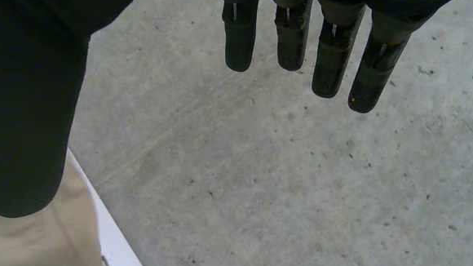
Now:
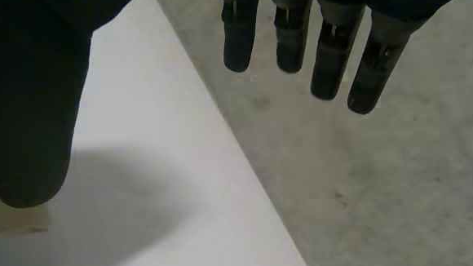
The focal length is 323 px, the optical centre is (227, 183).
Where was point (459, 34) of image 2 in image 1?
[359, 197]
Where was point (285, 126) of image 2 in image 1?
out of view
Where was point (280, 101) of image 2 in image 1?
[208, 261]
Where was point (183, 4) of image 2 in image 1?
[105, 167]
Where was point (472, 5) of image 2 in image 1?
[363, 174]
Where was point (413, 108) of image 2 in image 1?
[334, 263]
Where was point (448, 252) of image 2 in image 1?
out of view
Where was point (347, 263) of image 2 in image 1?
out of view
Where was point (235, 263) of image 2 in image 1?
out of view
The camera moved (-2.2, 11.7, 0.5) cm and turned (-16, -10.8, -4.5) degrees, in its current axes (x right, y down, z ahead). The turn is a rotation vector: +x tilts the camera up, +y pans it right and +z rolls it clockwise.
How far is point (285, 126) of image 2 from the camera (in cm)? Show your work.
Same point in image 1: out of view, so can't triangulate
Depth ≈ 55.1 cm
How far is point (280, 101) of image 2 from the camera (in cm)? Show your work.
Same point in image 1: (208, 261)
Lens distortion: small
With the camera's turn undone = (208, 261) rotated by (16, 10.8, 4.5) degrees = (267, 170)
Shift in y = 170 - 101 = 69 px
Pixels from centre = 170 - 183 = -13 px
Depth = (focal length × move down - pixels from centre × move ahead) / shift = (323 × 11.7 - (-13) × 0.5) / 69 = (3779.1 - (-6.5)) / 69 = 3785.6 / 69 = 54.9 cm
